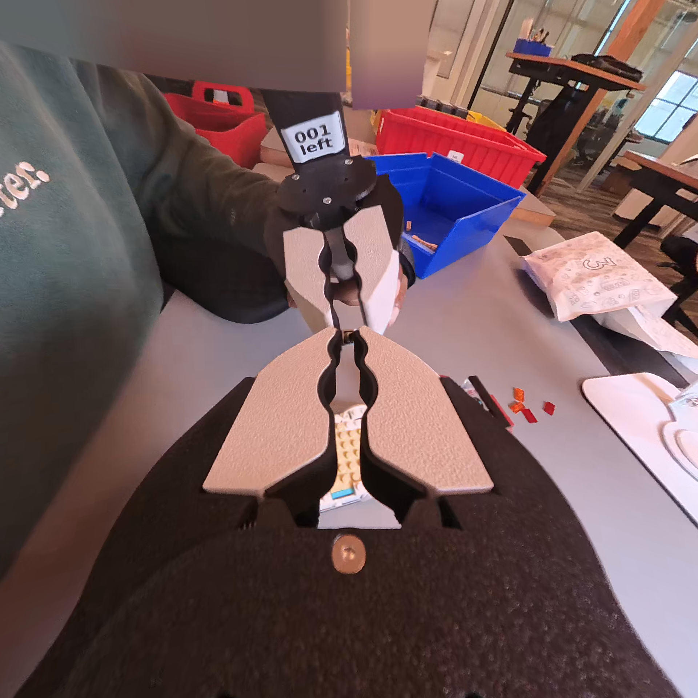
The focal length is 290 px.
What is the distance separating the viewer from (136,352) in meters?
0.26

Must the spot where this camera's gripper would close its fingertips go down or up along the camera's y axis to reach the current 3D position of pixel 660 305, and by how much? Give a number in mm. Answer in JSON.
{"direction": "up", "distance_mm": 51}

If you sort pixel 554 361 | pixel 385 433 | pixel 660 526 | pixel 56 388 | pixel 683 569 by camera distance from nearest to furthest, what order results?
1. pixel 385 433
2. pixel 56 388
3. pixel 683 569
4. pixel 660 526
5. pixel 554 361

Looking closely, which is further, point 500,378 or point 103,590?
point 500,378

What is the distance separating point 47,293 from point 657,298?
0.63 m

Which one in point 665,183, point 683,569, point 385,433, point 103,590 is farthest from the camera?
point 665,183

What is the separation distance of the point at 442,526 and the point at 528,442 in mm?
281

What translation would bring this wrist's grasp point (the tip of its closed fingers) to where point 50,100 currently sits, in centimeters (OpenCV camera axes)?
(-19.5, -15.4, 4.7)

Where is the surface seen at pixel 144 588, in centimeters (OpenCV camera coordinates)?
(-3.2, 3.7, 4.6)

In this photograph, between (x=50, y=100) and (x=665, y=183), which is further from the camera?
(x=665, y=183)

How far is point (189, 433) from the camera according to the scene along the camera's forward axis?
76 millimetres

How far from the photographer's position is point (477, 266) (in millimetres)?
530

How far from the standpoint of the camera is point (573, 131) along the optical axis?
2.85 metres

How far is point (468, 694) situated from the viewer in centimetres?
3.7

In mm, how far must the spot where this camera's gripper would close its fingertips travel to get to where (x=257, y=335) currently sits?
190

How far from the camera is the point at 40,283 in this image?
167mm

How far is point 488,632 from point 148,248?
13.76 inches

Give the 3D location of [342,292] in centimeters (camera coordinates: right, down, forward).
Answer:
(-0.5, -4.5, 23.6)

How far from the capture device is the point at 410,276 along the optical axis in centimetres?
36.4

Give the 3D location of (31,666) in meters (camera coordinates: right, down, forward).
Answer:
(-0.150, 0.150, 0.138)

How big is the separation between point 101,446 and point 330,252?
210 mm

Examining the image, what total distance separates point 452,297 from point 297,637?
44.8 centimetres

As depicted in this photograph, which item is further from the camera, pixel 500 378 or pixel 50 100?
pixel 500 378

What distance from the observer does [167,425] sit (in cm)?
22.7

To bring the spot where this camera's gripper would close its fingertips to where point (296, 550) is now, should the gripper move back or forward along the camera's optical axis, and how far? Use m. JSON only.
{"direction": "back", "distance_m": 0.094}

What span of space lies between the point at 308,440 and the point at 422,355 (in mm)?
284

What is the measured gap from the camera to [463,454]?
71mm
